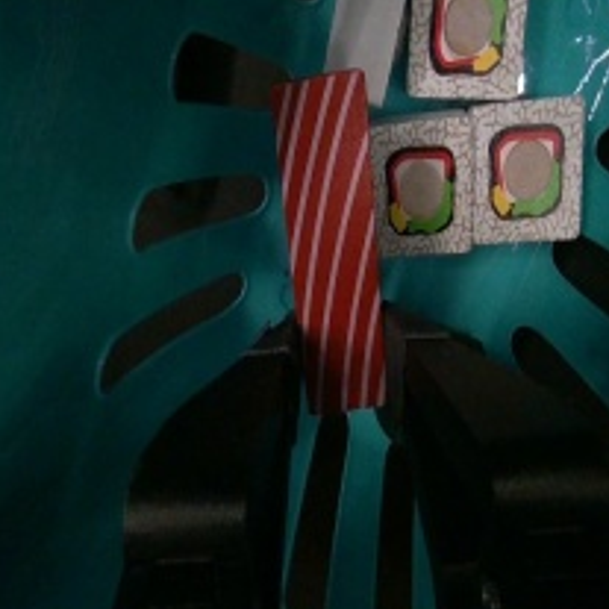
Between the spot at pixel column 589, row 33 and the salmon strip at column 333, row 242, the distance is 4.4 inches.
The picture puts the salmon strip at column 333, row 242 at a depth of 4.9 inches.
distance from the spot at pixel column 601, row 536 to the spot at pixel column 572, row 7 is roughly 5.6 inches
Of the spot at pixel column 595, row 457 and the spot at pixel column 572, row 7, the one in front from the camera's view is the spot at pixel column 595, row 457.
The estimated depth of the spot at pixel column 589, row 33 from the camera is 6.1 inches.
Looking at the spot at pixel column 342, row 207 and the spot at pixel column 601, row 536, the camera sits closer to the spot at pixel column 601, row 536.
